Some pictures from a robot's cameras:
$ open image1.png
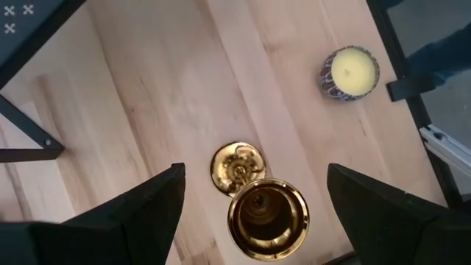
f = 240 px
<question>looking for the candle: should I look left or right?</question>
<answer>right</answer>
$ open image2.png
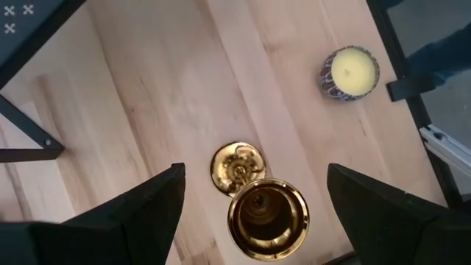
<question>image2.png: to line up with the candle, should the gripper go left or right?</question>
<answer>right</answer>
